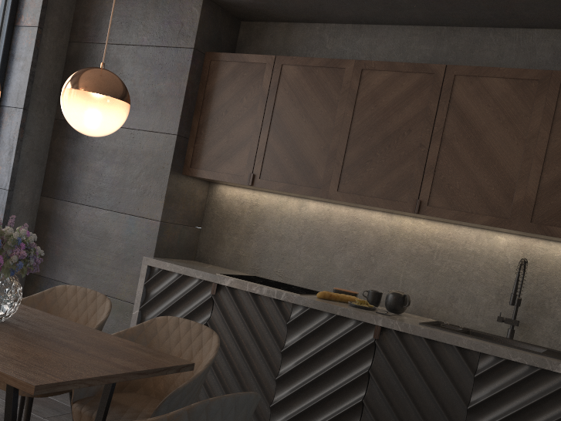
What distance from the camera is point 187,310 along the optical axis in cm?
436

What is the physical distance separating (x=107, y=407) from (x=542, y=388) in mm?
2114

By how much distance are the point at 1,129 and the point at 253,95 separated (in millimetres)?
1944

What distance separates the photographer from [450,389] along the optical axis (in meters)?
3.54

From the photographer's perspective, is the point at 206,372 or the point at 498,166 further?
the point at 498,166

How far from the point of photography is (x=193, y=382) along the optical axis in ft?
8.66

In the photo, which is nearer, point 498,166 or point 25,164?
point 498,166

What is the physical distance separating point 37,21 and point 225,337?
268cm

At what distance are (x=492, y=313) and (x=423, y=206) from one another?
2.52 ft

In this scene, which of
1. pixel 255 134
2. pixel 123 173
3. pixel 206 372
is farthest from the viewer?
pixel 123 173

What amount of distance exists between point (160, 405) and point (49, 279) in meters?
2.85

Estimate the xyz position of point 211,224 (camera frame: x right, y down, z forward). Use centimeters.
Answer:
(-52, 11, 503)

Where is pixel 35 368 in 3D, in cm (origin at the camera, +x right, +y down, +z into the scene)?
(-74, 47, 200)

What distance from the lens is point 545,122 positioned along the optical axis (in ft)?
12.1

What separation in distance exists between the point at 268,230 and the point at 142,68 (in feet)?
4.79

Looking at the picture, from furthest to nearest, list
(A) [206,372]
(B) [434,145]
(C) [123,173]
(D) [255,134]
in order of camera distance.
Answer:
(C) [123,173] > (D) [255,134] > (B) [434,145] > (A) [206,372]

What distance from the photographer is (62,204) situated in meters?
5.09

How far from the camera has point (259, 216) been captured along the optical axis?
4.85 meters

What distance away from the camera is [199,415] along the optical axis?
181 cm

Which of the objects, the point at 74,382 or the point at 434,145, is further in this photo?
the point at 434,145

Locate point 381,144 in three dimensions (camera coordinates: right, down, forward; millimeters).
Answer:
(599, -389, 4110)

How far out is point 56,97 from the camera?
17.1ft

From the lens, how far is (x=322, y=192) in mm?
4249
